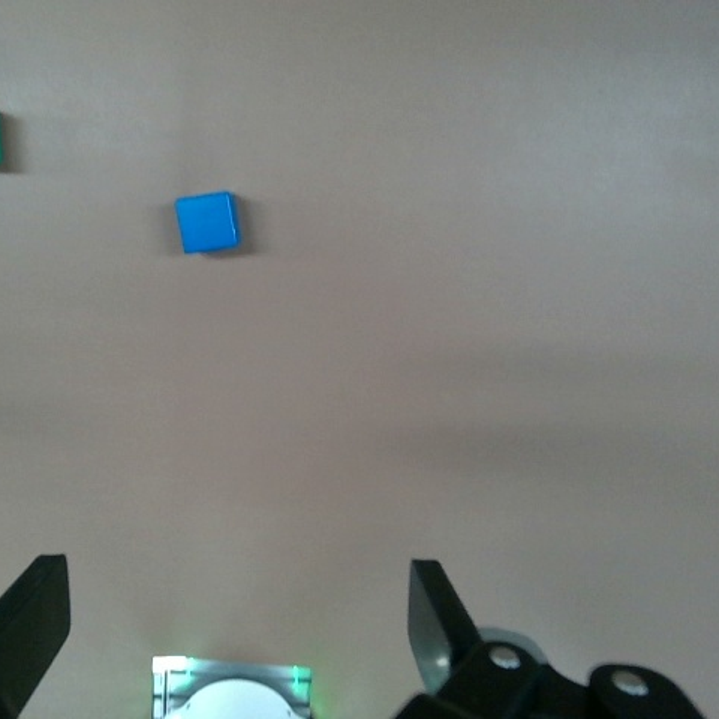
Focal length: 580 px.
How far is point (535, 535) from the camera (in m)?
0.648
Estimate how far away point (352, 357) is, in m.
0.598
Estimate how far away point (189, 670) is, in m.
0.705
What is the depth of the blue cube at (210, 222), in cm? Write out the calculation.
Real span: about 5.2 cm
Edge pixels: (180, 227), (236, 218)
Span in the image = sqrt((236 - 180)^2 + (227 - 218)^2) = 57 px
Distance from the camera = focal length * real span / span in the image = 580 * 5.2 / 57 = 52.9 cm
